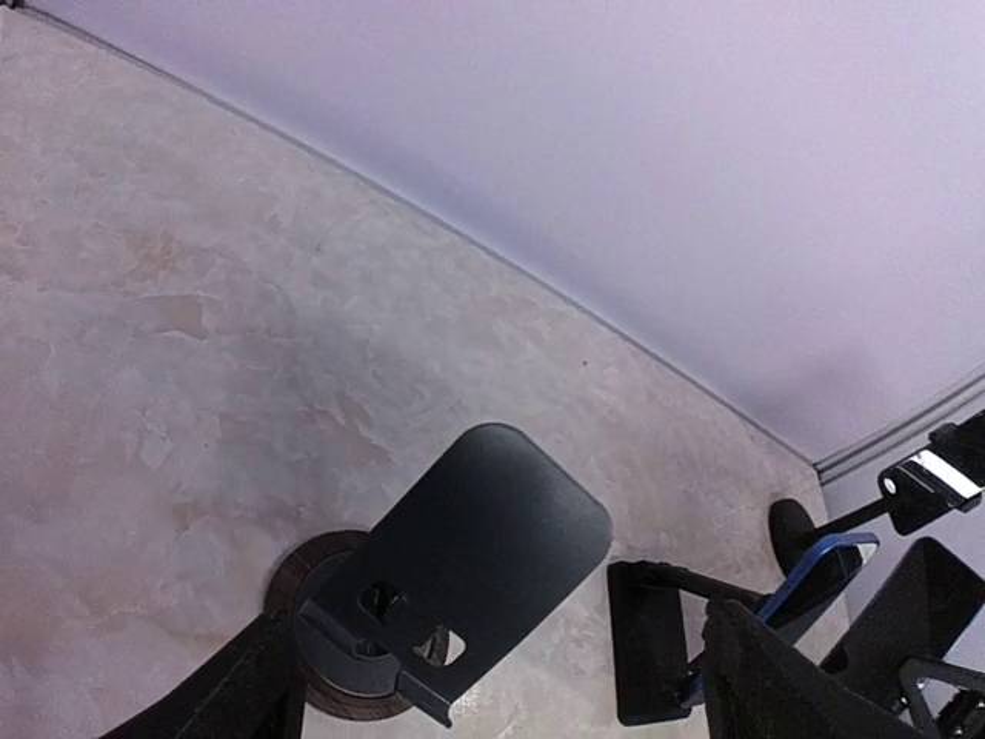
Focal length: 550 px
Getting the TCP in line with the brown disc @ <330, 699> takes 2.9 inches to the left and 5.2 inches down.
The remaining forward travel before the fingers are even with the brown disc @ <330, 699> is 2.2 inches.
